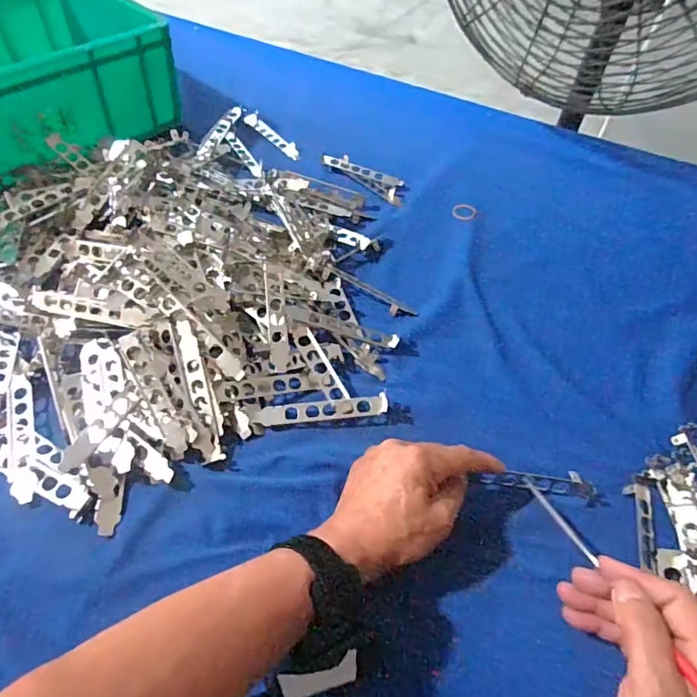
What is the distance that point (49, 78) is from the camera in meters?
0.59

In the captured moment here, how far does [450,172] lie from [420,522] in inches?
21.49

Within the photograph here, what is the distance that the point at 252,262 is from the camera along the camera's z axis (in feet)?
1.77

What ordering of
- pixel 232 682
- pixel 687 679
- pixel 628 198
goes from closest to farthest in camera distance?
pixel 232 682 < pixel 687 679 < pixel 628 198

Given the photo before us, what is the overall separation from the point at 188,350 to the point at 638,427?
0.43 metres

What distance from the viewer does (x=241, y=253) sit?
1.757 ft

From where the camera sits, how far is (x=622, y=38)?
0.64m

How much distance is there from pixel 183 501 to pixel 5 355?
23.5 centimetres

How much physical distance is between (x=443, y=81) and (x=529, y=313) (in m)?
2.13

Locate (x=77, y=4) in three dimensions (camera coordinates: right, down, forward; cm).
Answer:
(-43.5, -55.1, 76.6)

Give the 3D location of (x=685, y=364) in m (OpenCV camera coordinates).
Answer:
(0.344, 0.015, 0.531)

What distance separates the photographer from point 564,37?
71.5 cm

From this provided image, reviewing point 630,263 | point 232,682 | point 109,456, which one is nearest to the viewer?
point 232,682

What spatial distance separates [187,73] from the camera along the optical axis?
828 millimetres

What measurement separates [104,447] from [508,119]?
32.44 inches

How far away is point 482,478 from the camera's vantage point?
17.17 inches

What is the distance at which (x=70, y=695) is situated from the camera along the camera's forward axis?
0.19 metres

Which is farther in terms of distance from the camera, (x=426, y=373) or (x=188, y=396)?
(x=426, y=373)

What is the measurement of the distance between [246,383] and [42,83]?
469mm

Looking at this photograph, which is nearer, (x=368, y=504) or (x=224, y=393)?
(x=368, y=504)

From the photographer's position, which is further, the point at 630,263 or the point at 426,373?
the point at 630,263

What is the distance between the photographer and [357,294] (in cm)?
56.2

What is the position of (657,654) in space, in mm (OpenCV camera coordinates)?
(169, 168, 290)
